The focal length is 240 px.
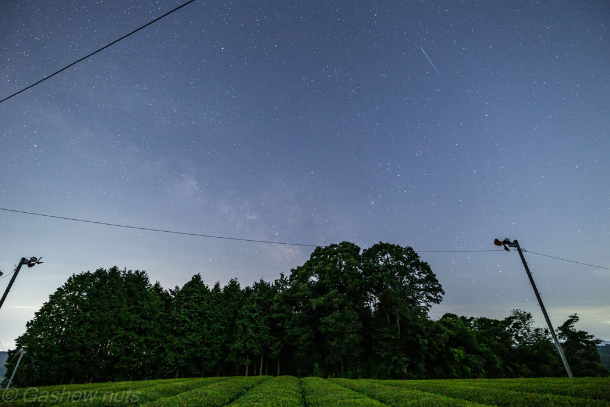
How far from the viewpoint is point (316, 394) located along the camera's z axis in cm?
1251

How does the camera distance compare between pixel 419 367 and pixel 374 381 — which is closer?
pixel 374 381

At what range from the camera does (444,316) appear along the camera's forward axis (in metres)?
47.1

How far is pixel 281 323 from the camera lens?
32.4 metres

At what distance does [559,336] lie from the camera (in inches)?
1578

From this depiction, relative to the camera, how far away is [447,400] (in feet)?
30.2

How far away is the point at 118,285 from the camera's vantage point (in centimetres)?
3381

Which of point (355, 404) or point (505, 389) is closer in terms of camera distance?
point (355, 404)

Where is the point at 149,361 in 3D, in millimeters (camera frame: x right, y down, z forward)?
(-19625, 19964, 29750)

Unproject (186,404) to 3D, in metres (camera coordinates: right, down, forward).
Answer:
(-4.70, 8.00, 9.35)

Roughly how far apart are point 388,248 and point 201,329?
2831 centimetres

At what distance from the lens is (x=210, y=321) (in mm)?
33688

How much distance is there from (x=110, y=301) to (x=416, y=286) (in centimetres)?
4124

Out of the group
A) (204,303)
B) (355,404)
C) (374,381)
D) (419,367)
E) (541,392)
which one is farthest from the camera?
(204,303)

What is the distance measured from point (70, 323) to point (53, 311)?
2.50 meters

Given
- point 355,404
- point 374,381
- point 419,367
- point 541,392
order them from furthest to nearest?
point 419,367
point 374,381
point 541,392
point 355,404

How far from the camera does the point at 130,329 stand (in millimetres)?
30812

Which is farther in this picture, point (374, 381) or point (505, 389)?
point (374, 381)

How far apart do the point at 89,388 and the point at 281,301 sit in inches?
834

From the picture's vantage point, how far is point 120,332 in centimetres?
3003

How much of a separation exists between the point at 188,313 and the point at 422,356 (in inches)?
1207

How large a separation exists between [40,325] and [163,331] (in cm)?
1253

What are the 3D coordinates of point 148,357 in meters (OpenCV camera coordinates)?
(-19.93, 19.52, 29.88)
